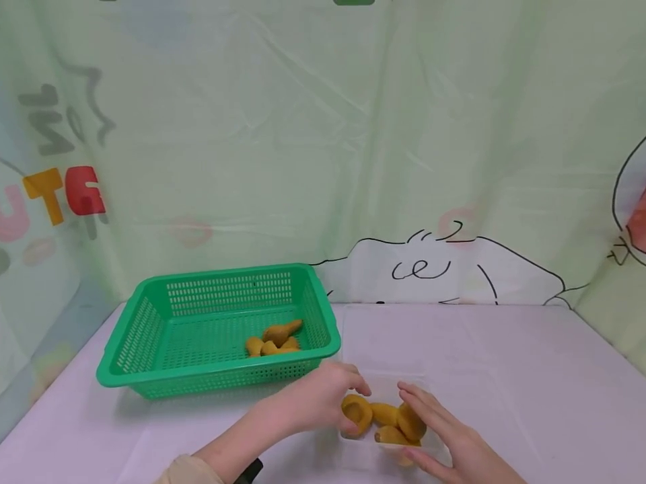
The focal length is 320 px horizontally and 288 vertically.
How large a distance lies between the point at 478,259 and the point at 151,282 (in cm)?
65.7

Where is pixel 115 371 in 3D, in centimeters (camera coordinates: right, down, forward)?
(-29.0, 20.0, 43.2)

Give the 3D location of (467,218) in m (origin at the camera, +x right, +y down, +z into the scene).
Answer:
(0.257, -0.046, 0.592)

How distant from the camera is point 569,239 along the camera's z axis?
635mm

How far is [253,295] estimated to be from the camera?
68.2 centimetres

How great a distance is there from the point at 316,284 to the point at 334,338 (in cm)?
14.9

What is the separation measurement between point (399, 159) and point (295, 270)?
31.6cm

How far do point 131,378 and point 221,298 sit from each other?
10.13 inches

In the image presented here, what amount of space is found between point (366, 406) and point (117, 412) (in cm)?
37.3

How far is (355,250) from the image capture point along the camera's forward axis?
643 millimetres

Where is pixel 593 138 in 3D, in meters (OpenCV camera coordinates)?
(0.430, -0.182, 0.537)

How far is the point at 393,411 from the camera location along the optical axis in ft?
1.466

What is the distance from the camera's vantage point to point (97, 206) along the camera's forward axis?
0.585 metres

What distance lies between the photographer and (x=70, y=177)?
21.04 inches

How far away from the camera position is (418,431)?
0.430 meters

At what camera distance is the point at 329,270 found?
0.669 meters

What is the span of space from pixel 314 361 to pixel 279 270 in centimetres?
23.6

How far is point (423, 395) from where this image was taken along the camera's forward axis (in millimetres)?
406
